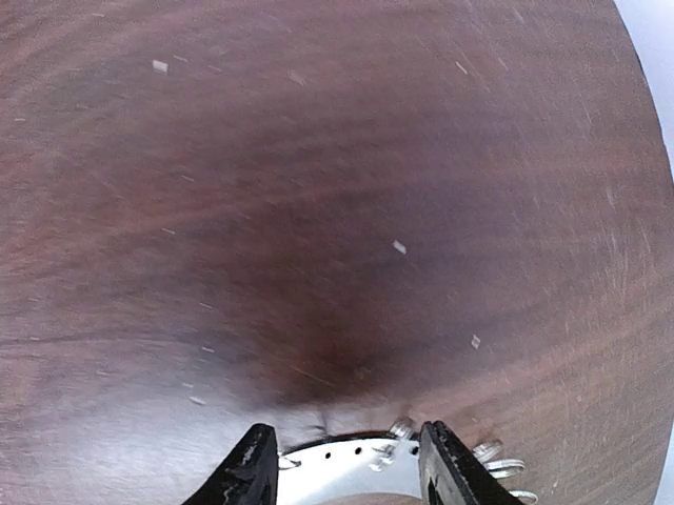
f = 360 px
Q1. What's the distance from my viewpoint to the table seen at column 315, row 158?
A1. 11.9cm

Q2. In this picture, how far from the camera is the spot at pixel column 194, row 66?
A2. 11.3cm

Q3. Give me the depth of the spot at pixel column 216, row 449.
A3. 11.6cm

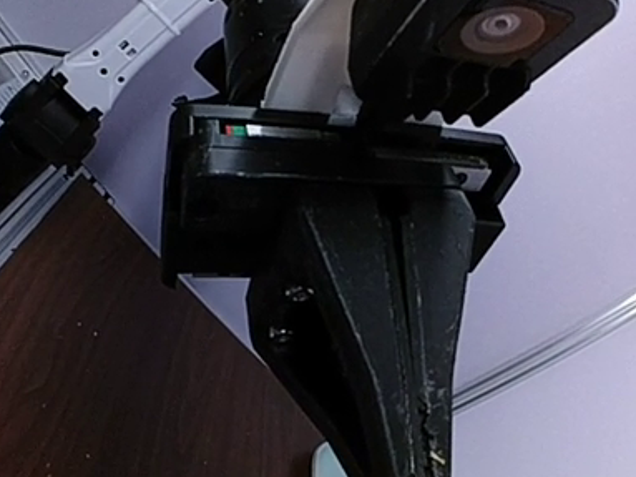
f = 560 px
Q4. What's the distance from my viewpoint to the spot at pixel column 387, row 301?
A4. 12.2cm

Q5. In this picture, how far from the camera is the spot at pixel column 442, row 346?
A5. 12.1cm

Q6. Give me the depth of the spot at pixel column 102, row 273.
A6. 62.6cm

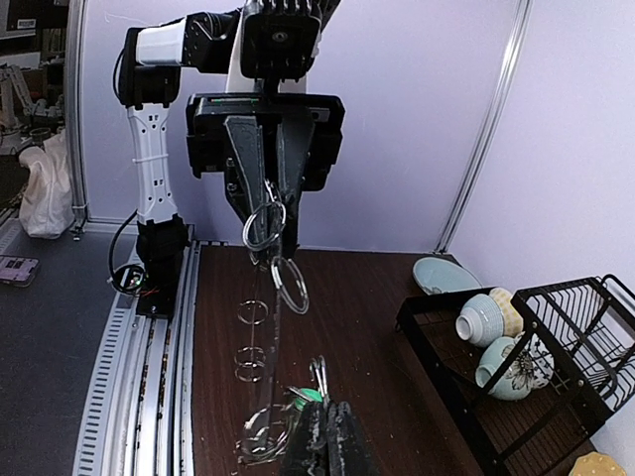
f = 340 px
Q7. What's the distance from my viewpoint to the pale green dish seen at column 442, row 273?
A7. 82.5cm

Q8. In this picture, how far from the camera is the spot at pixel column 79, row 284?
A8. 53.3cm

Q9. Give me the depth of the spot at pixel column 381, row 30.
A9. 63.8cm

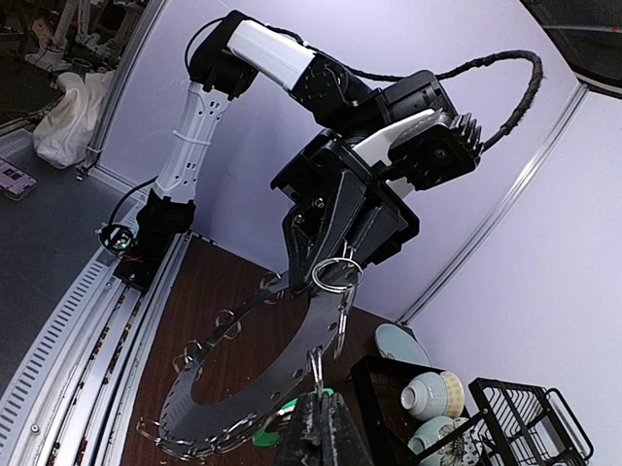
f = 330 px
Q10. What's the distance from my viewpoint to the spot at pixel column 314, row 288?
A10. 15.7cm

Q11. In this picture, how far from the camera is the plate seen at column 400, row 341?
A11. 83.8cm

Q12. Give me the depth of the spot at pixel column 40, row 225.
A12. 44.7cm

